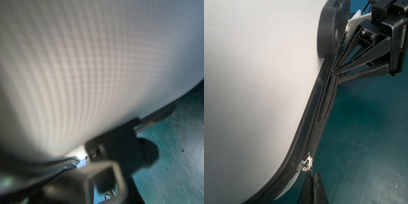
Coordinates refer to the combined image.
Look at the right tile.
> Distance of the spot at (378, 73) from the lens?
1. 9.9 centimeters
2. 16.5 centimeters
2
> Camera distance of the spot at (331, 146)?
1. 32.5 centimeters
2. 19.0 centimeters
2
> From the camera, how far is the spot at (397, 167)?
1. 35.9 centimeters
2. 16.6 centimeters
2
> Camera-to-spot at (364, 193) range?
1. 25.8 centimeters
2. 15.2 centimeters
2
> How far away from the viewer does the spot at (359, 177) sit?
1. 25.4 centimeters
2. 10.4 centimeters
3. 6.6 centimeters
4. 16.3 centimeters
4
> Looking at this photo, what's the depth of the spot at (369, 185)?
1. 15.7 centimeters
2. 5.2 centimeters
3. 9.0 centimeters
1
> Between the spot at (364, 193) and the spot at (378, 73), how far is it?
1. 16.3 centimeters
2. 27.6 centimeters
1
